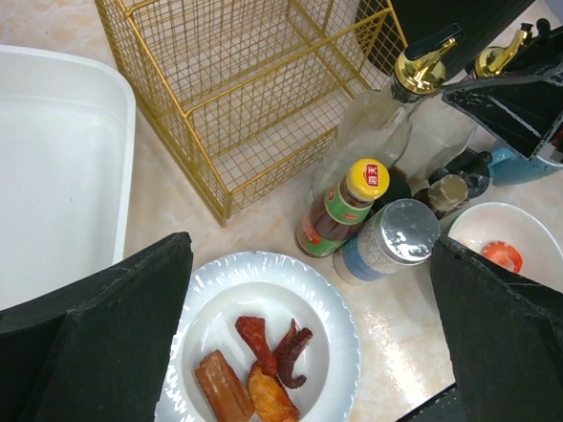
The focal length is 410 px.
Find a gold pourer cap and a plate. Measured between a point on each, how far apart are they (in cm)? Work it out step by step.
Gold pourer cap: at (420, 67), depth ≈ 27.2 cm
Plate: at (259, 283), depth ≈ 43.5 cm
Gap across the image ≈ 21.7 cm
Depth gap = 43.5 - 27.2 = 16.3 cm
Straight-line distance = sqrt(gap across the image^2 + depth gap^2) = sqrt(21.7^2 + 16.3^2) = 27.1 cm
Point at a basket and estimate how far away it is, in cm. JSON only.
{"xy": [245, 39], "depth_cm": 57.5}
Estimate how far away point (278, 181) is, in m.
0.509
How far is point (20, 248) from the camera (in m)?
0.425
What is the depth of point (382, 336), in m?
0.473
